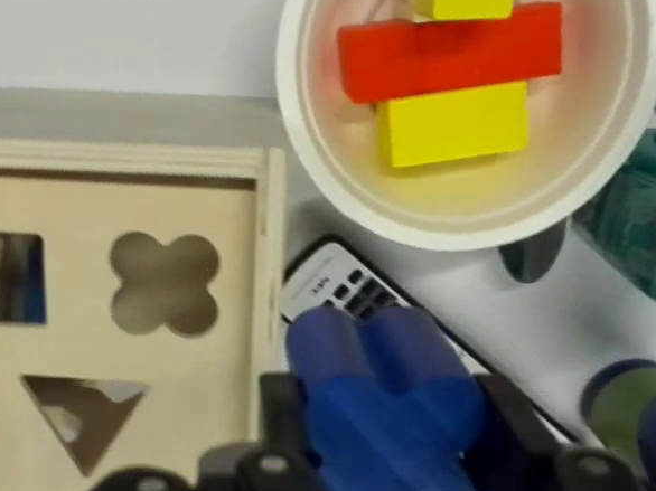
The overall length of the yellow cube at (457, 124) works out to 6.4 cm.
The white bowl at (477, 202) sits 36.3 cm from the camera.
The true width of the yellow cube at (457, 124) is 2.8 cm.
